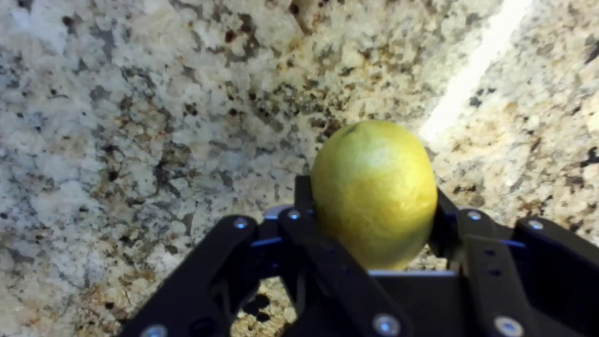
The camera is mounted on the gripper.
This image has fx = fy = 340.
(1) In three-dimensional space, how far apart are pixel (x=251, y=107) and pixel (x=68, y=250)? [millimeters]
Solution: Roughly 158mm.
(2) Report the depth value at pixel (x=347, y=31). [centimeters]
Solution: 18.5cm or so.
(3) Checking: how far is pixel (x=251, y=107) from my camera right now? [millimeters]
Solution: Pixel (x=251, y=107) sits about 198mm away.
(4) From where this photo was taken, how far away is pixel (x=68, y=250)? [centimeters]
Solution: 22.9cm.
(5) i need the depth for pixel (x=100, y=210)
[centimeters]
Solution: 21.9cm or so.
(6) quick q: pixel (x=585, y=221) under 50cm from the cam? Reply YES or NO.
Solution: YES
